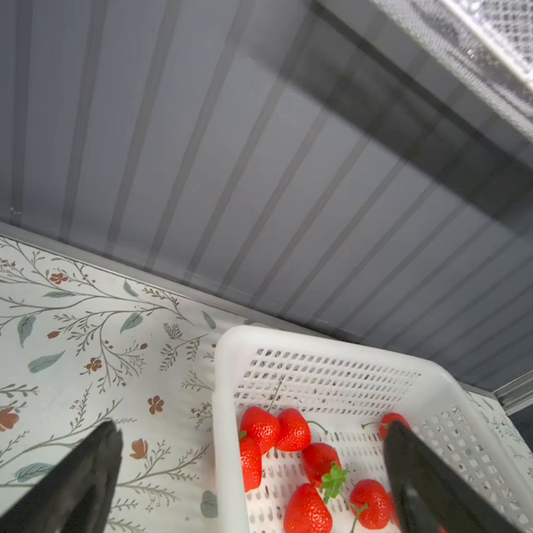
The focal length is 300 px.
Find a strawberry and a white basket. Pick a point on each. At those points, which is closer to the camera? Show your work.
Strawberry: pixel (308, 515), depth ≈ 25.4 cm
White basket: pixel (346, 383), depth ≈ 35.0 cm
Depths: 25.4 < 35.0
Answer: strawberry
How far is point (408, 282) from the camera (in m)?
0.471
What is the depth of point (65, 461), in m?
0.075
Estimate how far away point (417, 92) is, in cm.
31.1
